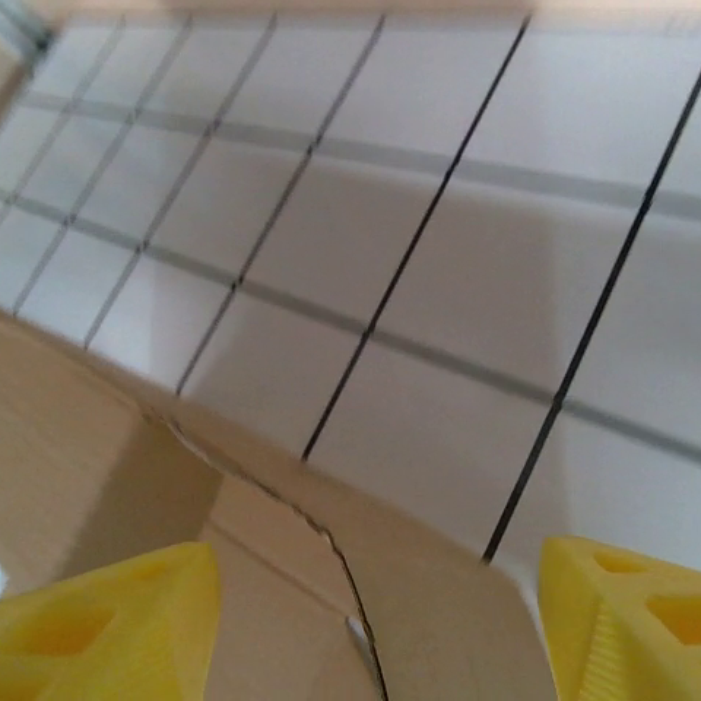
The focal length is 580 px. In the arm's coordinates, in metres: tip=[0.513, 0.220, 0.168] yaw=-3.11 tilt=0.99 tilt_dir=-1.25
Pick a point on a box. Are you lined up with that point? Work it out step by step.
Box: at (59, 424)
Going straight down, the gripper lands at: (533, 610)
Error right in the image ≈ -0.086 m
Error up in the image ≈ 0.039 m
Image right, in the arm's axes = (cos(yaw), sin(yaw)) = (cos(-3.11), sin(-3.11)) = (-1.000, -0.032)
Image up, in the arm's axes = (-sin(yaw), cos(yaw)) = (0.032, -1.000)
Move = error right * image right + error up * image up = -0.086 * (-1.000, -0.032) + 0.039 * (0.032, -1.000) = (0.087, -0.036) m
Goal = tip + move = (0.513, 0.220) + (0.087, -0.036) = (0.600, 0.184) m
Distance to move = sqrt(0.087^2 + (-0.036)^2) = 0.094 m
Lined up (within 0.02 m)? 0.094 >= 0.02, so no
